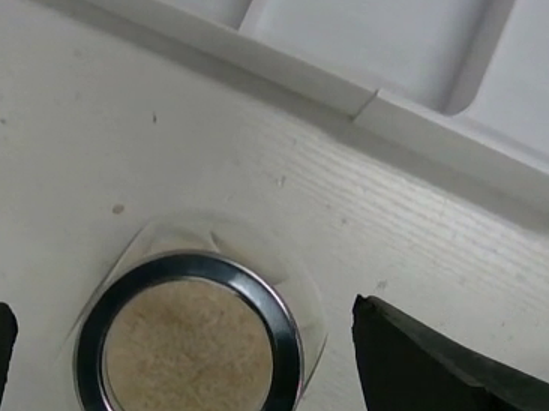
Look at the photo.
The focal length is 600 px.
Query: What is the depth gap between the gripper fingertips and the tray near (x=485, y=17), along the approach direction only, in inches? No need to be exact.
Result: Around 7 in to go.
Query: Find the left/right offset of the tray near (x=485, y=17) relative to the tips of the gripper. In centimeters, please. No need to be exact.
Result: Close to 14 cm right.
